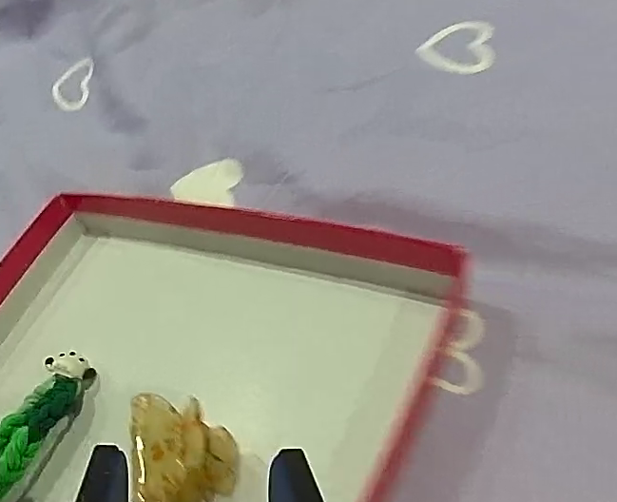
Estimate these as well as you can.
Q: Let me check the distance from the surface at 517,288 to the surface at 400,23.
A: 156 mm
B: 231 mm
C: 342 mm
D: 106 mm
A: A: 156 mm
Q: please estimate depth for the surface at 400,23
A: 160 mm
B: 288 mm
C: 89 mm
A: B: 288 mm
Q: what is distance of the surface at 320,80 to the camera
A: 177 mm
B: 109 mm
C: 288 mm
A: C: 288 mm
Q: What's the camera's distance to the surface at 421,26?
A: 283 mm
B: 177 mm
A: A: 283 mm
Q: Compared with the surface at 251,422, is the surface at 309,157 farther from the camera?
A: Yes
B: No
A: A: Yes
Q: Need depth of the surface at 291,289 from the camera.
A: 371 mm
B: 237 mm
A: B: 237 mm
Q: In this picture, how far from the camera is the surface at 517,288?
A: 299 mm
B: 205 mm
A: B: 205 mm
